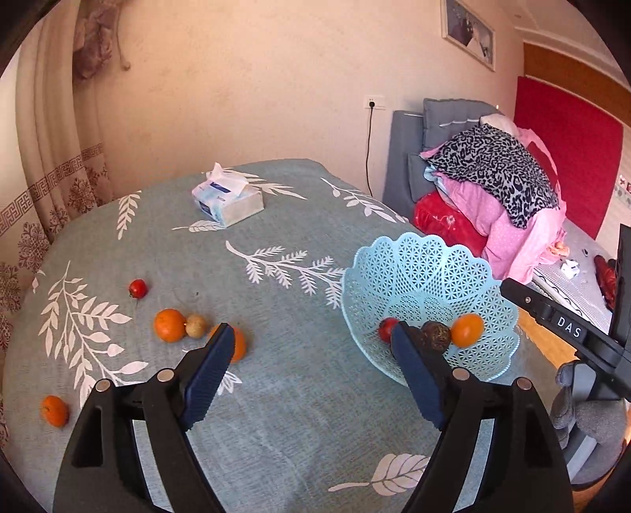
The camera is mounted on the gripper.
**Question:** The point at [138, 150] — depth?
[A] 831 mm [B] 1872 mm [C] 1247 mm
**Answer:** [A] 831 mm

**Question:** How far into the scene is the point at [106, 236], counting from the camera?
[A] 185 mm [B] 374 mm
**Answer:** [B] 374 mm

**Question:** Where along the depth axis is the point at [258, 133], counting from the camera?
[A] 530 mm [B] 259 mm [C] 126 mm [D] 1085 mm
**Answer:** [D] 1085 mm

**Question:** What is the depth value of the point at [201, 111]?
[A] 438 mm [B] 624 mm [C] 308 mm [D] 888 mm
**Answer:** [D] 888 mm

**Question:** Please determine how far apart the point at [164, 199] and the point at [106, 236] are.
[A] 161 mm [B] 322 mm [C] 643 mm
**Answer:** [A] 161 mm

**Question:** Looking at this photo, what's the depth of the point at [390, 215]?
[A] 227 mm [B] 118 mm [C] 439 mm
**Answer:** [C] 439 mm

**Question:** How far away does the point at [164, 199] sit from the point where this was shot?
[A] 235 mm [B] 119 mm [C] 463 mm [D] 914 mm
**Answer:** [C] 463 mm

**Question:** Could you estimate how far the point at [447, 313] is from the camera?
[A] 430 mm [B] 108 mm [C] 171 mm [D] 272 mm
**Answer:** [D] 272 mm

